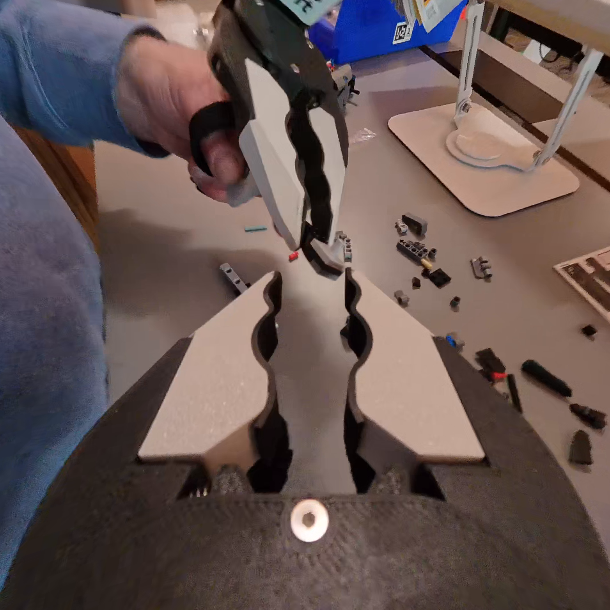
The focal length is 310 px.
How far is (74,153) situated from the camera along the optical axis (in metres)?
0.70

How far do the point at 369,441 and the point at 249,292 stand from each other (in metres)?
0.07

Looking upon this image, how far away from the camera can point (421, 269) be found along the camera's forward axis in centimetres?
31.2

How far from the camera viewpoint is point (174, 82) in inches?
7.95

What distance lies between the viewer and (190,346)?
0.295ft

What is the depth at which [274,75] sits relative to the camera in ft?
0.59

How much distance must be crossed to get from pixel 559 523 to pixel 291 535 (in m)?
0.04

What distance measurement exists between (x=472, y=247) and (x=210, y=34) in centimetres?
58.1

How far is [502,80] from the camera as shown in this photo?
1.736 ft

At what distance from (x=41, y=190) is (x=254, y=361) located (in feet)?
0.77

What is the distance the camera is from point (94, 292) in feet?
0.88

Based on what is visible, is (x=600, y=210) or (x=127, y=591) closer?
(x=127, y=591)

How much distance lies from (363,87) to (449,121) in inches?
6.15

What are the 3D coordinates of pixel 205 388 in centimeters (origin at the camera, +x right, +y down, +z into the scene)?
(-2.4, 2.0, 7.7)

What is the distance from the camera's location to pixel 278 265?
1.031ft

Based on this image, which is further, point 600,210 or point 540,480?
point 600,210

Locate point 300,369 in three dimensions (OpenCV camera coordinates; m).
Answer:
(-0.003, 0.052, 0.257)

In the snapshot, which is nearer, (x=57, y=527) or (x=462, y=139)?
(x=57, y=527)

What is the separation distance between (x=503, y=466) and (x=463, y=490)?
0.01m

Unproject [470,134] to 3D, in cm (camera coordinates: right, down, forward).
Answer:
(22.7, -23.4, 42.2)

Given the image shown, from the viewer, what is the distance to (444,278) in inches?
11.81
